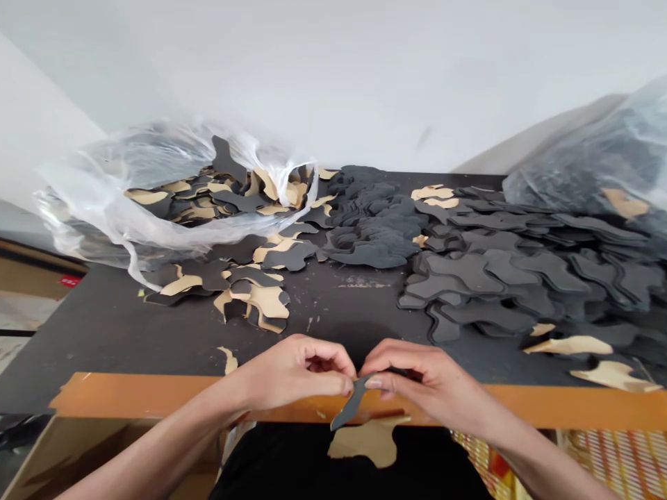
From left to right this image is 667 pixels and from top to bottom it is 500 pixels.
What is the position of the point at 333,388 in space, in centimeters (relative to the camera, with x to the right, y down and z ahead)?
(0.0, 15.3, 17.9)

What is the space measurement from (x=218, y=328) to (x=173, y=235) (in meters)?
0.169

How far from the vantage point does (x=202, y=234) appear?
0.299 metres

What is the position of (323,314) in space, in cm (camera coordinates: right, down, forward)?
(-1.4, 12.3, 30.8)

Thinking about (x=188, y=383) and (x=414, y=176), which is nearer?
(x=188, y=383)

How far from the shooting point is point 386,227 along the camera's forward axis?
35.6 cm

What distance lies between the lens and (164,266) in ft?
1.066

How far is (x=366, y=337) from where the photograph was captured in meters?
0.294

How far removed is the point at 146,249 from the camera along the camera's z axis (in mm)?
300

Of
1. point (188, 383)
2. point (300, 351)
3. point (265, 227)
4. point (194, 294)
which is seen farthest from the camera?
point (265, 227)

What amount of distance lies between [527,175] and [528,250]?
275mm

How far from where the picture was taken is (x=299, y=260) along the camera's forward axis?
352 millimetres

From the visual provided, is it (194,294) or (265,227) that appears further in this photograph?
(265,227)

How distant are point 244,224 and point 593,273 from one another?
0.490 m

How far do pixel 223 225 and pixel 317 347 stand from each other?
25.9 centimetres

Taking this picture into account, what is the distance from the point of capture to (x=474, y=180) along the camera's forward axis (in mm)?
532

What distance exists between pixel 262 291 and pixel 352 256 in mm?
145

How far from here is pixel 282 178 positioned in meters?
0.338

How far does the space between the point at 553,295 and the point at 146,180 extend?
53.5 cm

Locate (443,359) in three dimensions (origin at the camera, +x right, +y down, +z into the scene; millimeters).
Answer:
(100, 133, 196)

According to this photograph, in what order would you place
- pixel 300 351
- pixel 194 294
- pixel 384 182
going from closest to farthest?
pixel 300 351, pixel 194 294, pixel 384 182

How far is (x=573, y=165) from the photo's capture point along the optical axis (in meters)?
0.346

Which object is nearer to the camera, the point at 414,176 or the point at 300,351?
the point at 300,351
